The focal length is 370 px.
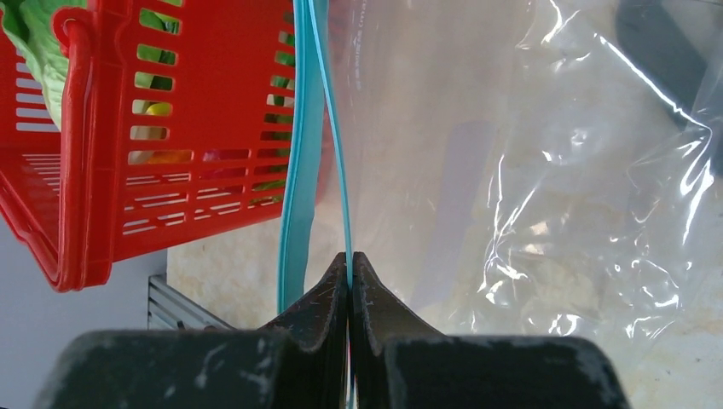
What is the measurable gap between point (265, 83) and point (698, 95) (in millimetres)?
285

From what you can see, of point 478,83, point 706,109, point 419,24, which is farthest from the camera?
point 419,24

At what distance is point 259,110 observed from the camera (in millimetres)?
288

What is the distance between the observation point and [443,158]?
0.32 m

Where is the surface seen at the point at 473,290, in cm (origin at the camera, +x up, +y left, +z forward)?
(-7.1, -9.5, 31.2)

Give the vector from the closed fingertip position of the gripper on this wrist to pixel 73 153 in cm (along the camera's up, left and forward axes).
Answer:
(4.8, 14.6, 4.0)

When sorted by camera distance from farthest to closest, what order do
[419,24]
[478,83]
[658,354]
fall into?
[419,24] → [478,83] → [658,354]

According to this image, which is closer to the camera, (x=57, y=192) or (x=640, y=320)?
(x=640, y=320)

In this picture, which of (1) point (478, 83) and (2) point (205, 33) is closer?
(2) point (205, 33)

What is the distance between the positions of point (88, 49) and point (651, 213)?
1.096ft

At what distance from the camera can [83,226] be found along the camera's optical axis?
8.09 inches

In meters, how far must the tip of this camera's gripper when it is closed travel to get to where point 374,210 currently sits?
0.22

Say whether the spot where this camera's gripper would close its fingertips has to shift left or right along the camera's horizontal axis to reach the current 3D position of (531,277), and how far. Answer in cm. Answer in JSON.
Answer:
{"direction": "right", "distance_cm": 13.5}

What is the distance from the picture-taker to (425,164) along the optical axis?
1.093 feet

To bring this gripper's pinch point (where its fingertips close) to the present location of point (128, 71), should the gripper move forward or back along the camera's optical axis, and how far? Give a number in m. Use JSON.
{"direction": "forward", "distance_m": 0.050}

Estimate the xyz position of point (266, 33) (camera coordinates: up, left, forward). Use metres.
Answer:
(0.127, 0.070, 0.268)

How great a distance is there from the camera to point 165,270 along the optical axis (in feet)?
2.32

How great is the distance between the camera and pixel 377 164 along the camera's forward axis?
36.5 centimetres

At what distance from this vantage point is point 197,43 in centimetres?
23.0

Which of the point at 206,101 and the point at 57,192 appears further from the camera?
the point at 57,192

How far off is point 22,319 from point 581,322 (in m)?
0.74

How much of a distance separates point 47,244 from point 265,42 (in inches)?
8.09

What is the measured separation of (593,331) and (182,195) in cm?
31.4

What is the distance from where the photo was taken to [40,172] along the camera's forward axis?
350 millimetres

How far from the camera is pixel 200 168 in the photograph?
0.874 ft

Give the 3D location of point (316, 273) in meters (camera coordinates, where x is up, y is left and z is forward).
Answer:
(-0.077, 0.052, 0.426)

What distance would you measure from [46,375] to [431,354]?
81.2cm
